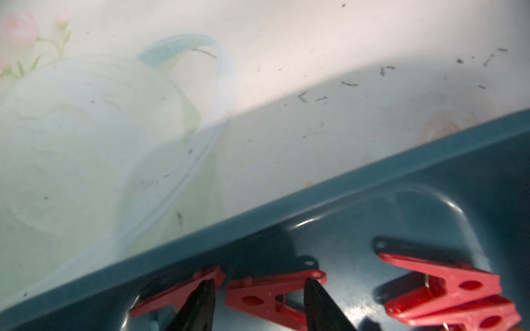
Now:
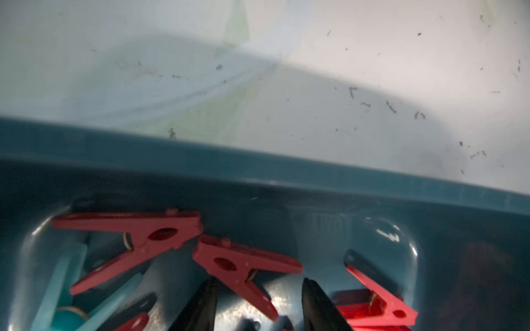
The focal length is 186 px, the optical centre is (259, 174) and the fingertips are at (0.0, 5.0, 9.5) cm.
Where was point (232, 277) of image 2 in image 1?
[263, 309]
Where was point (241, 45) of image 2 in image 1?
[198, 126]
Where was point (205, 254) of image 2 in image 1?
[233, 298]
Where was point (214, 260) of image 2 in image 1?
[242, 300]
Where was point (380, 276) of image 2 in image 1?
[428, 249]
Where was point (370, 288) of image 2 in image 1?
[415, 270]
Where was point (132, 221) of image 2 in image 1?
[174, 293]
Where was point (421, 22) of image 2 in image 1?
out of view
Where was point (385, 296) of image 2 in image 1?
[438, 272]
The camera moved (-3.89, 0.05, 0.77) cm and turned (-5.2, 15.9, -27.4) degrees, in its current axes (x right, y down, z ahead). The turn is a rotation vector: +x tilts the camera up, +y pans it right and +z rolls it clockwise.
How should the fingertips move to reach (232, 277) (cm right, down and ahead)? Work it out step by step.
In image 1: (263, 309)
Lens distortion: small
Corrected for the turn = (263, 309) rotated by (5.2, -15.9, 27.4) degrees = (152, 269)
Shift in x = 152 - 232 = -80 px
Pixels from centre = 152 - 259 = -107 px
Depth = (focal length × move right - pixels from centre × move ahead) / shift = (186 × (-3.89) - (-107) × 0.77) / (-80) = (-723.54 - (-82.39)) / (-80) = -641.15 / (-80) = 8.0 cm
Right of the camera ≈ -1.2 cm
Down from the camera ≈ 4.1 cm
From the fingertips = (right, down, depth) - fingertips = (-1.2, 4.1, 8.0) - (0.0, 5.0, 9.5) = (-1.2, -0.9, -1.5) cm
Between the fingers? maybe
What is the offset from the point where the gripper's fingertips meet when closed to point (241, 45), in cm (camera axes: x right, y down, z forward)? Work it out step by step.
In image 1: (198, 126)
Lens distortion: small
Corrected for the turn = (198, 126) rotated by (5.2, -15.9, 27.4) degrees = (172, 61)
Shift in x = 172 - 241 = -69 px
Pixels from centre = 172 - 259 = -87 px
Depth = (focal length × move right - pixels from centre × move ahead) / shift = (186 × (-3.89) - (-87) × 0.77) / (-69) = (-723.54 - (-66.99)) / (-69) = -656.55 / (-69) = 9.5 cm
Right of the camera ≈ -0.9 cm
Down from the camera ≈ -6.2 cm
From the fingertips = (right, down, depth) - fingertips = (-0.9, -6.2, 9.5) - (0.0, 5.0, 9.5) = (-0.9, -11.2, 0.0) cm
Between the fingers? no
